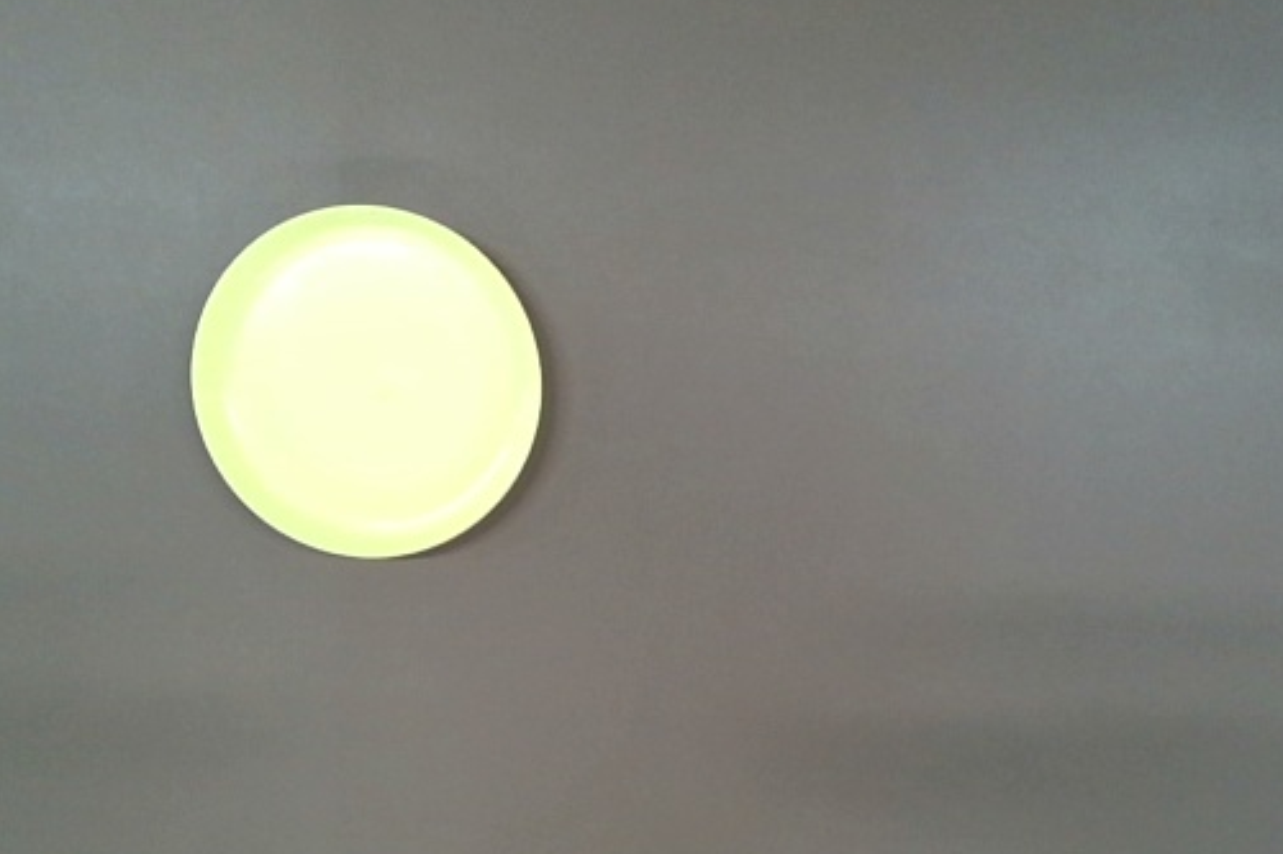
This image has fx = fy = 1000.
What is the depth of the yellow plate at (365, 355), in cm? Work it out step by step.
Real span ≈ 18.4 cm
Edges: (365, 206), (365, 555)
Span in the image = 555 - 206 = 349 px
Distance = focal length · real span / span in the image = 1000 · 18.4 / 349 = 52.7 cm
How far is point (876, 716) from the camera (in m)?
0.570
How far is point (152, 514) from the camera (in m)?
0.551
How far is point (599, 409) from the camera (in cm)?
54.2
